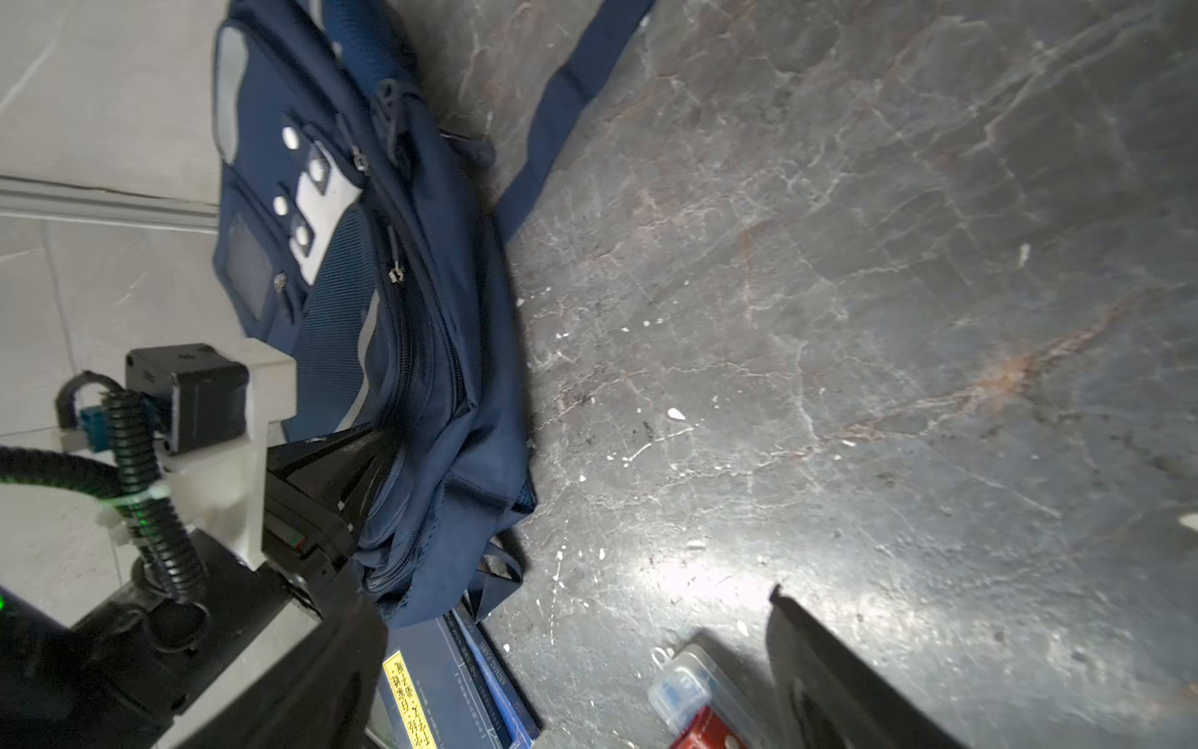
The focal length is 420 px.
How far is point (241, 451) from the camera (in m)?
0.171
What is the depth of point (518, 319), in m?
0.278
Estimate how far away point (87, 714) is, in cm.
15.8
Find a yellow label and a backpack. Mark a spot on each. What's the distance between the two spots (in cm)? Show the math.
Yellow label: pixel (397, 677), depth ≈ 40.6 cm
Backpack: pixel (359, 263), depth ≈ 26.0 cm
Difference in the image plane ≈ 34.0 cm
Depth difference = 40.6 - 26.0 = 14.6 cm
Total distance = √(difference in the image plane² + depth difference²) = √(34.0² + 14.6²) = 37.0 cm
